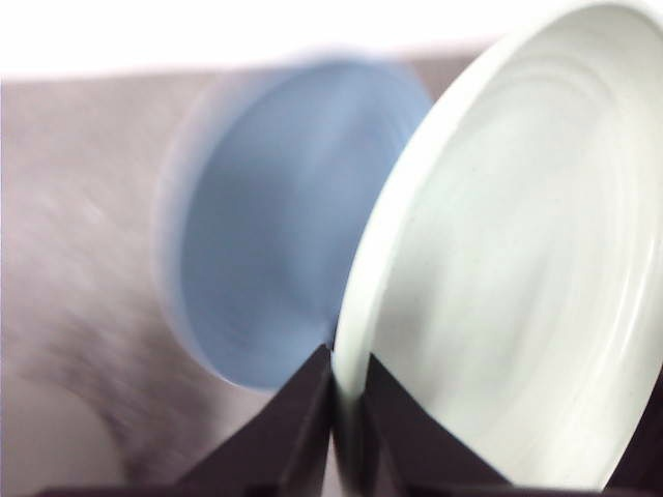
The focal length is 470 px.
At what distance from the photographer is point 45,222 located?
0.539 metres

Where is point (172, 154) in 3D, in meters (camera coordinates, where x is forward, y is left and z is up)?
(0.521, 0.186, 0.103)

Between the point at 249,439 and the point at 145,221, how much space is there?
0.455 metres

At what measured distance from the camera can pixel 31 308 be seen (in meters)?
0.485

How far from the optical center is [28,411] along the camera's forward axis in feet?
1.043

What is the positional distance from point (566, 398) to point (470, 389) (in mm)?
62

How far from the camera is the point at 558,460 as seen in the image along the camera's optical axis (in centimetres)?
20.2

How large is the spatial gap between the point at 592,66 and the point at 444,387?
0.116 metres

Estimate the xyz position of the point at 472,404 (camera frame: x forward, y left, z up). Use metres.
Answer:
(0.174, -0.049, -0.058)

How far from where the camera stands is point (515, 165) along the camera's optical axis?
15.3 cm

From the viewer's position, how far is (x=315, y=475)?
88mm

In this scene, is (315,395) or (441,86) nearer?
(315,395)

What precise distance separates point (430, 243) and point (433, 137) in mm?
46

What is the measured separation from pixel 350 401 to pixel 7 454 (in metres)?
0.283

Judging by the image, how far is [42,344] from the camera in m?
0.459

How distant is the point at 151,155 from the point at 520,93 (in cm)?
47.8

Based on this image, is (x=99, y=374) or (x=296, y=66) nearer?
(x=296, y=66)

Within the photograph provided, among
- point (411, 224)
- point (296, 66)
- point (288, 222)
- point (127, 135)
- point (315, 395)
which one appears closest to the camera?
point (315, 395)

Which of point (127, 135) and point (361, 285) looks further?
point (127, 135)

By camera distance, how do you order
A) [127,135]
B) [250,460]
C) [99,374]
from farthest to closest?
[127,135]
[99,374]
[250,460]

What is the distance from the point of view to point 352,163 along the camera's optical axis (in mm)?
291

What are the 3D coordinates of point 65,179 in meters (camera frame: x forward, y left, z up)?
(0.562, 0.328, 0.081)

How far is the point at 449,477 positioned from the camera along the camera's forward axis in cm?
6.8
